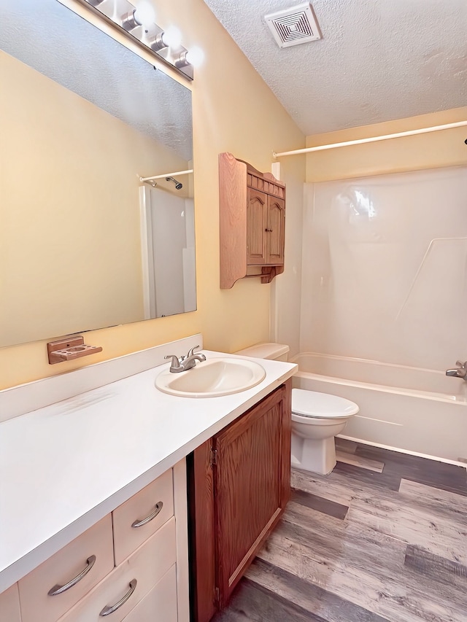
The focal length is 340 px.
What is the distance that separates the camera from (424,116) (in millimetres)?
2590

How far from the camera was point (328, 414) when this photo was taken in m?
2.01

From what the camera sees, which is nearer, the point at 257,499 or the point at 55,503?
the point at 55,503

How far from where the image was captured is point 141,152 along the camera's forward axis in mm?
1429

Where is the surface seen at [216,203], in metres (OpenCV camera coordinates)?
(-0.09, -0.59, 1.89)

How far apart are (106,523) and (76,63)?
139 cm

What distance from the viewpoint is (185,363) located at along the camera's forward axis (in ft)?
4.78

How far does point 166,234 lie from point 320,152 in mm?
2085

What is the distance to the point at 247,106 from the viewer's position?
6.92 feet

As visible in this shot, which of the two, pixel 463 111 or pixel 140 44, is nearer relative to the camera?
pixel 140 44

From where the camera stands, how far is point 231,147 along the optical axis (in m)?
1.98

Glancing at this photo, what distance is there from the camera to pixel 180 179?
164 cm

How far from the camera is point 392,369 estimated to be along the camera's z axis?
291cm

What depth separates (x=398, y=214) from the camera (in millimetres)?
2791

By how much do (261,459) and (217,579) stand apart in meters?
0.42

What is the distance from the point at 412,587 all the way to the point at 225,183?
2.01m

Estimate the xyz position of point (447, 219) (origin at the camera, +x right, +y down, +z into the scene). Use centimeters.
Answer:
(163, -70, 262)

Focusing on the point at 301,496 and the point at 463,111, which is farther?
the point at 463,111

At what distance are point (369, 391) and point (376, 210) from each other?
1.48 m

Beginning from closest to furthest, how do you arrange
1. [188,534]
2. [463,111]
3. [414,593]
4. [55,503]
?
[55,503] → [188,534] → [414,593] → [463,111]

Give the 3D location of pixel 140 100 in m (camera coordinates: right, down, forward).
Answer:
(-0.39, -0.87, 1.43)

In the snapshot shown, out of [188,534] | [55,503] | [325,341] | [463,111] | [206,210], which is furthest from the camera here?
[325,341]

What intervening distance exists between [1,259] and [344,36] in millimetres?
2021
